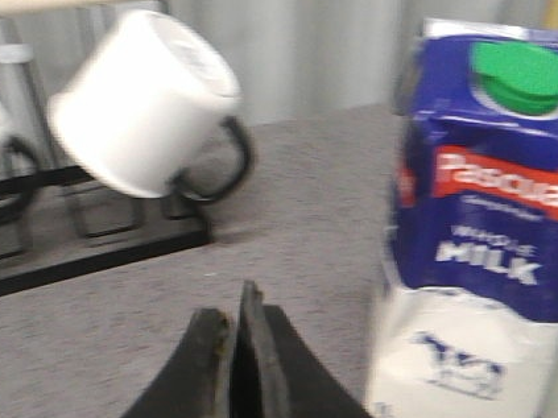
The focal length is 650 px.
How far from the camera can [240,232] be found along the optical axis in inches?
19.55

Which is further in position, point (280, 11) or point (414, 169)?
point (280, 11)

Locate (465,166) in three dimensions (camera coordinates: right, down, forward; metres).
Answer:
(0.065, -0.015, 0.235)

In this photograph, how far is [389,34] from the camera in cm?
66.5

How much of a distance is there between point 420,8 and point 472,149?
1.571 feet

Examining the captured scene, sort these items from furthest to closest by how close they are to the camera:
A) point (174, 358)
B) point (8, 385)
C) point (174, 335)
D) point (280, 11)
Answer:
point (280, 11), point (174, 335), point (8, 385), point (174, 358)

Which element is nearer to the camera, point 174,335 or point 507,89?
point 507,89

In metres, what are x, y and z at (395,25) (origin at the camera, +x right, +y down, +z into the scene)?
(0.115, -0.184, 0.662)

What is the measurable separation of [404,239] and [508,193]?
0.165 feet

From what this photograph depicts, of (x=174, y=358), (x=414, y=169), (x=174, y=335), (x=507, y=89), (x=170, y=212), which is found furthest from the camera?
(x=170, y=212)

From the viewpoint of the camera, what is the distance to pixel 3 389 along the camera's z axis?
362 mm

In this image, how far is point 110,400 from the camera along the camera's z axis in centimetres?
36.0

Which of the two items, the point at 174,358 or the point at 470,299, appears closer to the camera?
the point at 174,358

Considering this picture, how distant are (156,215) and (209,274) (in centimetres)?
7.5

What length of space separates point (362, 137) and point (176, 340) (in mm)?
314

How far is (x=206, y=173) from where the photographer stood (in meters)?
0.567

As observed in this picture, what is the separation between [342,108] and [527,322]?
17.82 inches

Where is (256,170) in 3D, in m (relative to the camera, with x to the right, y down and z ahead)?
(-0.020, -0.034, 0.576)

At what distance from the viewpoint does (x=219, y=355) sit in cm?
9.2

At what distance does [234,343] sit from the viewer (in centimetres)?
9.9

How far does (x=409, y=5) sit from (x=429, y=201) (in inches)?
18.27

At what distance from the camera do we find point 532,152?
22.5cm

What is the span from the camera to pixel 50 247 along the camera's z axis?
0.459 meters
